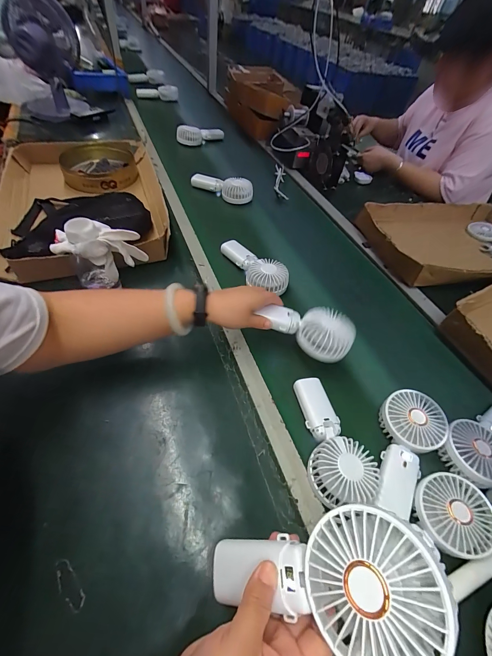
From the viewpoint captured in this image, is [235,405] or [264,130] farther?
[264,130]

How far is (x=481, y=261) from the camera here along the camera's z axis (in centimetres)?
79.7

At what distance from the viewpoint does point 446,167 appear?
3.099ft

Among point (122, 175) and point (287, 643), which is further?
point (122, 175)

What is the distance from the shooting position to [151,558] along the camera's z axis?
1.055 feet

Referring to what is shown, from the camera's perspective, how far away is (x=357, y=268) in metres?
0.767

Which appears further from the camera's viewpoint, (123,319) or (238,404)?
(238,404)

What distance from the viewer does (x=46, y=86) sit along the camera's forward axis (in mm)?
934

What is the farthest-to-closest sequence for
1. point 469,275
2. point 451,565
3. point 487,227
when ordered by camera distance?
point 487,227 > point 469,275 > point 451,565

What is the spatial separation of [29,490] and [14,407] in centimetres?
11.1

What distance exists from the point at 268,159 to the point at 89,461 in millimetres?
984

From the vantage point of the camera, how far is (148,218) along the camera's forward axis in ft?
2.179

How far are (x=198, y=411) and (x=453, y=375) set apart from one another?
473mm

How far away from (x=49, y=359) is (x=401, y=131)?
1.509 meters

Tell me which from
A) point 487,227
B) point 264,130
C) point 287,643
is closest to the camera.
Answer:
point 287,643

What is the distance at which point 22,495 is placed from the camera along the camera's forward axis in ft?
1.124

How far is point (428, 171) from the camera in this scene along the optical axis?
0.981m

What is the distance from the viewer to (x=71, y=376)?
1.452ft

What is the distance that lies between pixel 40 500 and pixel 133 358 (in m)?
0.218

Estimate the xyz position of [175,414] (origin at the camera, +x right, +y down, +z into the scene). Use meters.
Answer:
(-0.103, 0.126, 0.425)

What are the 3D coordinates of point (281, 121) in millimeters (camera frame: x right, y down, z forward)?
(122, -713, 1008)

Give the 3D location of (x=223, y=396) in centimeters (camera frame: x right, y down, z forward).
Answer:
(-3.5, 10.6, 44.9)

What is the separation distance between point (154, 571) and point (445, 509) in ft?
1.145
